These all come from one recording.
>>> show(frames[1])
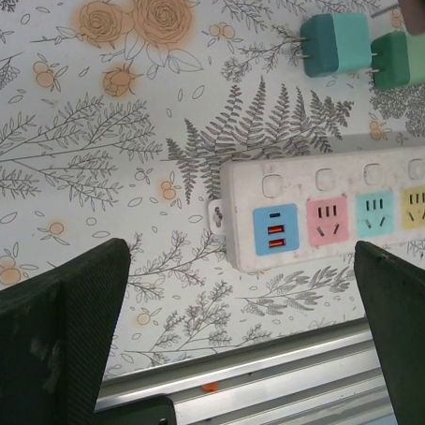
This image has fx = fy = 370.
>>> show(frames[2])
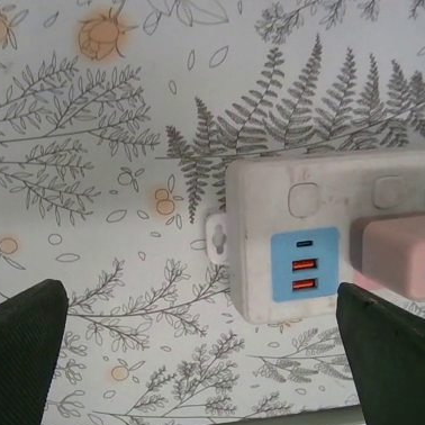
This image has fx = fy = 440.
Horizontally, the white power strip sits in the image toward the right.
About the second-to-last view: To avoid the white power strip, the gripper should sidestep left.
